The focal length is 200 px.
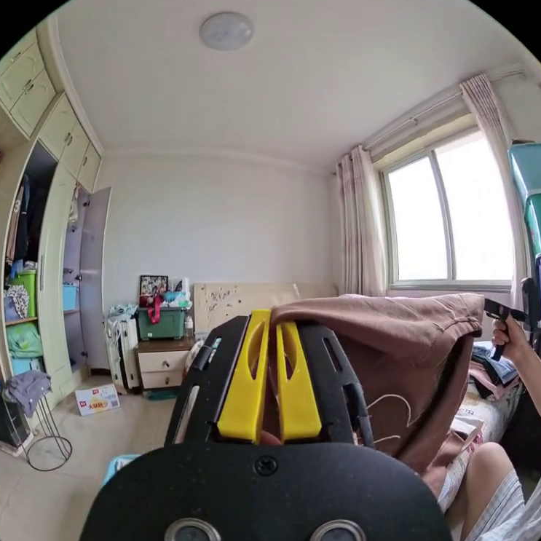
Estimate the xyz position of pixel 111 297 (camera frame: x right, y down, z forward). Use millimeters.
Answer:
(-1918, 248, 2021)

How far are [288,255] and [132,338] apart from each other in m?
2.227

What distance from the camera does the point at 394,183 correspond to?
243.0cm

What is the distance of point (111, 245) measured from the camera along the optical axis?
209.4 cm

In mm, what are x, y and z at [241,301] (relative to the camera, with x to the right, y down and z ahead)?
(-370, 380, 2552)

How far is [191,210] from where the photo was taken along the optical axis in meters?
2.506

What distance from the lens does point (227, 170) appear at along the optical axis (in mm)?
2720

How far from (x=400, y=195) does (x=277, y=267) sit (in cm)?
196.2

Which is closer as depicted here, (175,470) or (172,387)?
(175,470)

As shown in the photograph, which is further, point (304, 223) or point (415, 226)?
point (304, 223)

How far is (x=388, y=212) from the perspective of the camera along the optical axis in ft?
8.129

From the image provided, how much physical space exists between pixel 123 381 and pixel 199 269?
61.56 inches

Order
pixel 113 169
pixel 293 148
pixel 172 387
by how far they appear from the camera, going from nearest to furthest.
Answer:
pixel 172 387
pixel 113 169
pixel 293 148

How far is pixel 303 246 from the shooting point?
3.021m

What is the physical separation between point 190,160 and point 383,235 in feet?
9.096

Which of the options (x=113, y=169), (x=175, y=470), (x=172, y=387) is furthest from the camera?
(x=113, y=169)

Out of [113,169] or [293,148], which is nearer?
[113,169]

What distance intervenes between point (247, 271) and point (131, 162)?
224.6 centimetres

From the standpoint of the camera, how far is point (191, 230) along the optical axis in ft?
8.135

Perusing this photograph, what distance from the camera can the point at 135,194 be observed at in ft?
7.374

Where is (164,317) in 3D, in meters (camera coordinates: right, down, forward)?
(-1.133, 0.472, 1.974)

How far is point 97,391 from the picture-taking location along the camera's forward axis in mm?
1213

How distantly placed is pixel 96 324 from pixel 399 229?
3.995 meters
